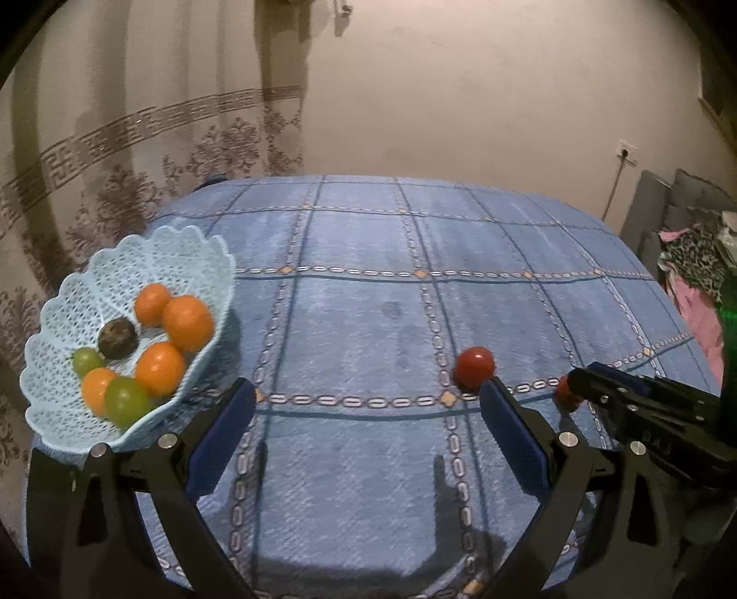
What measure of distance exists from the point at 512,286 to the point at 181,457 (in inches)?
11.62

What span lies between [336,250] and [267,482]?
221 millimetres

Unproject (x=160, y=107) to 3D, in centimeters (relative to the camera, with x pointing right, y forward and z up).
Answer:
(-37.2, 31.6, 35.3)

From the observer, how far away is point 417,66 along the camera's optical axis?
75.5 centimetres

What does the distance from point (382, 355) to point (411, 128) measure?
1019mm

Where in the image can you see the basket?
(60, 406)

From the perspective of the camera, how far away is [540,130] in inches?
33.40

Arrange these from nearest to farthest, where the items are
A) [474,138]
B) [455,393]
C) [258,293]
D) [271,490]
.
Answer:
[271,490], [455,393], [258,293], [474,138]

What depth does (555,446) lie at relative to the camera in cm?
6.1

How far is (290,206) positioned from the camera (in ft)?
1.161

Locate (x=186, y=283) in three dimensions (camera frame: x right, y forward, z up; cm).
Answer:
(-16.2, 21.9, 1.7)

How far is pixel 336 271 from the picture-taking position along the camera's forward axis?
26.3cm

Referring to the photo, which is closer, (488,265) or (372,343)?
(372,343)

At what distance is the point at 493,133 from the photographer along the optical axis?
89.7cm

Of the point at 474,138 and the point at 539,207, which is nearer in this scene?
the point at 539,207

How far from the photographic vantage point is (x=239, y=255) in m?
0.273

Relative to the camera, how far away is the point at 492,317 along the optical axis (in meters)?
0.235

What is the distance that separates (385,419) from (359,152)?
1.059m
